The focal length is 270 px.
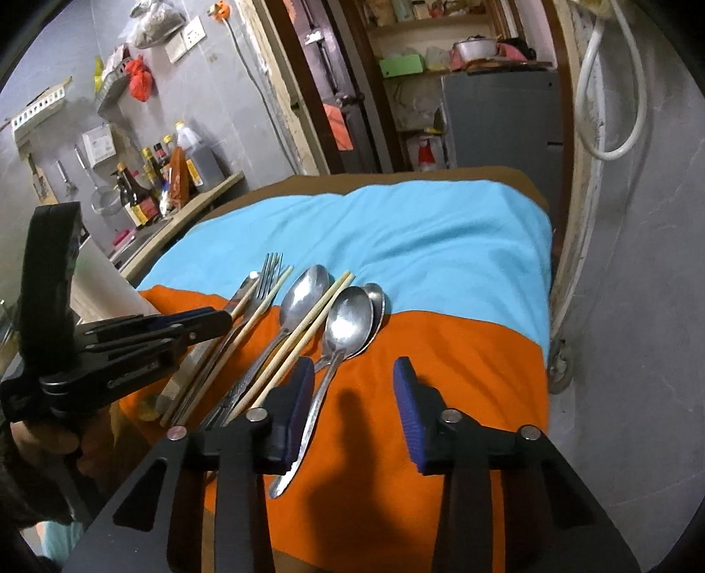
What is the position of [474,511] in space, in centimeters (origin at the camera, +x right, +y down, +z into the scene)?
(2.8, 4.9, 4.2)

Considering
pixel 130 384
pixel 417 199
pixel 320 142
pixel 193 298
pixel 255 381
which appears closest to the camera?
pixel 130 384

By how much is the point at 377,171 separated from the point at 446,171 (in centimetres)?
110.8

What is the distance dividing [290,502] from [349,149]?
141.4 cm

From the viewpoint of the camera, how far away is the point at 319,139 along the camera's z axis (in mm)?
658

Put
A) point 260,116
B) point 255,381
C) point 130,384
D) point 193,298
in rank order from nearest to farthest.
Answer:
point 130,384 < point 255,381 < point 193,298 < point 260,116

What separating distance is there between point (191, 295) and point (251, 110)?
584 millimetres

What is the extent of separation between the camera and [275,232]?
11.10 inches

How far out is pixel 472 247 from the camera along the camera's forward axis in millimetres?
185

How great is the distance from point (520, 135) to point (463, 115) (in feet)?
0.696

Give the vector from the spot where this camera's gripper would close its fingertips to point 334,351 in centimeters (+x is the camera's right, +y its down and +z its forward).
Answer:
(-1.1, 0.0, 4.0)

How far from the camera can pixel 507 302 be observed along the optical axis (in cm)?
15.7

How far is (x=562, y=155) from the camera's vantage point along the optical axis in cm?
64.3

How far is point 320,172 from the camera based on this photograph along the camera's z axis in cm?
69.2

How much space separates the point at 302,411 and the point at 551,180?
108.9 cm

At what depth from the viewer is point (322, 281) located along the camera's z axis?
202 mm

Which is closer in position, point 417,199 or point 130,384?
point 130,384

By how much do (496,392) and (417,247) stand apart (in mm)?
124

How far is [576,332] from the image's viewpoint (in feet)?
2.302

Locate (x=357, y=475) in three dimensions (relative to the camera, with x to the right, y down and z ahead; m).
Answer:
(0.004, 0.088, 0.110)

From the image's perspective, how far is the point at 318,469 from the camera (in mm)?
117

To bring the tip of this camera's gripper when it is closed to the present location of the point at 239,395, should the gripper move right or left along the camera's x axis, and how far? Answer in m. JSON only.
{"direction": "left", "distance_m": 0.074}

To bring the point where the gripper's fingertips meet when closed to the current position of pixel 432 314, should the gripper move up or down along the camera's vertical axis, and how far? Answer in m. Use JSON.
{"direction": "up", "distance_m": 0.023}

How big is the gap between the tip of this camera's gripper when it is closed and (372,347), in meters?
0.037

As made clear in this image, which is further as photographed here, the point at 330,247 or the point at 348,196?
the point at 348,196

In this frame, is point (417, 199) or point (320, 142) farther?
point (320, 142)

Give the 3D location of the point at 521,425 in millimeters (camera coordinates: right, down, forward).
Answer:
(89, 68, 108)
